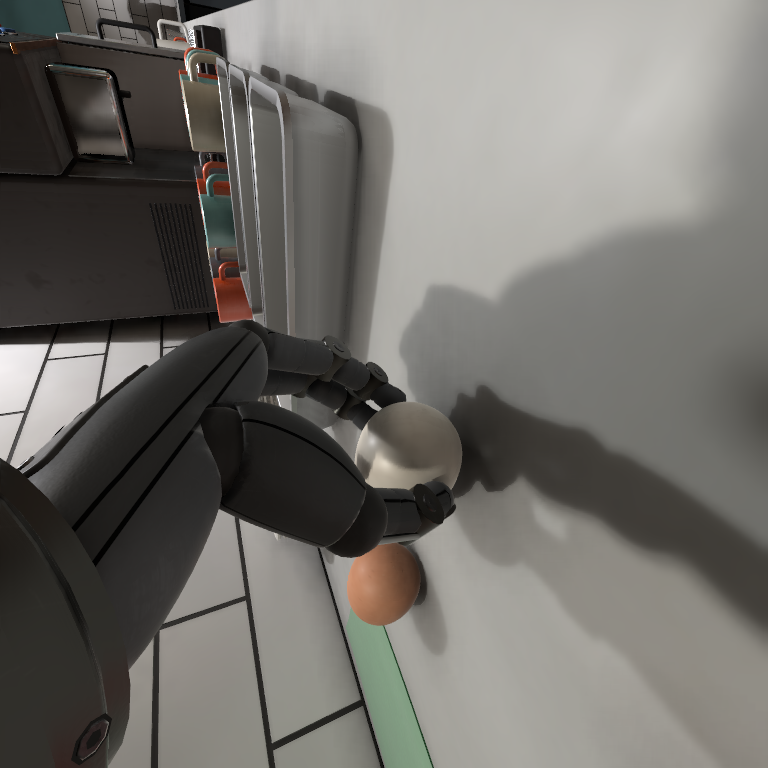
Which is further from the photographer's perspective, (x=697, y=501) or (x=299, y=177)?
(x=299, y=177)

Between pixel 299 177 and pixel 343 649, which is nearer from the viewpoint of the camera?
pixel 299 177

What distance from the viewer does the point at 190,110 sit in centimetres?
47.4

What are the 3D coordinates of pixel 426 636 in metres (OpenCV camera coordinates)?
(0.026, 0.157, 0.238)

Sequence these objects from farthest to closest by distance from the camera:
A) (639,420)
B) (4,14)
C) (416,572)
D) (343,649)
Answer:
(4,14)
(343,649)
(416,572)
(639,420)

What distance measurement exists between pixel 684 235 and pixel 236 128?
418 mm

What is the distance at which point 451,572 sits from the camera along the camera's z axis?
19.4 centimetres

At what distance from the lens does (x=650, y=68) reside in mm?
79

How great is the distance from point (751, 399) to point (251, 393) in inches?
4.11

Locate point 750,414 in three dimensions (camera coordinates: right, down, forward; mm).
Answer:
(69, 6, 72)

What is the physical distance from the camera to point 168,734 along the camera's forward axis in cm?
39.9

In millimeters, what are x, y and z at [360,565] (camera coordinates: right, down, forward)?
(-14, 106, 224)

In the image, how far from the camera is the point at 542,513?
127 millimetres

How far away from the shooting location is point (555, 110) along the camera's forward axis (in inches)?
3.94

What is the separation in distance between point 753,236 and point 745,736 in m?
0.103

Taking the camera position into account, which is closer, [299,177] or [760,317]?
[760,317]

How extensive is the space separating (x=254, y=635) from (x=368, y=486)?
50.0cm

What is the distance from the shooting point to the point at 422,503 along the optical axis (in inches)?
4.57

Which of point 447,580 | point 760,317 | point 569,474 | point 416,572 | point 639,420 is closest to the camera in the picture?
point 760,317

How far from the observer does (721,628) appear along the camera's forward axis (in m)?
0.083

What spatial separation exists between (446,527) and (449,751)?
15.7 centimetres

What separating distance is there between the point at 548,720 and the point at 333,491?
13.6 cm

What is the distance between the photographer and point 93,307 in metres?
0.844
